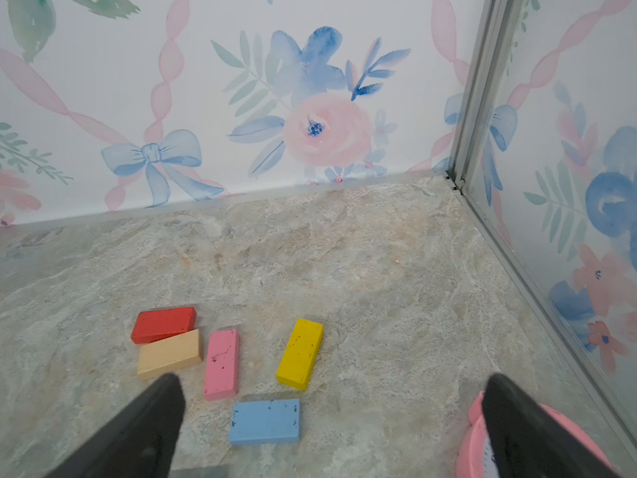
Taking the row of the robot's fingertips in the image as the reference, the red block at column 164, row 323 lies above it.
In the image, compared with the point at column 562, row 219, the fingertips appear lower.
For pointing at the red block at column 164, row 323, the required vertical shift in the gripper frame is down.
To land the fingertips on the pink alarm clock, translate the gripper 101 mm to the right, 175 mm down and 70 mm forward.
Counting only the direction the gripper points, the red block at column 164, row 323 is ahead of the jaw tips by 198 mm.
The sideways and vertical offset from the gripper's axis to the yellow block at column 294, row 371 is 42 mm to the left and 181 mm down.
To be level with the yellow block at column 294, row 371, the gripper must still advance 149 mm.
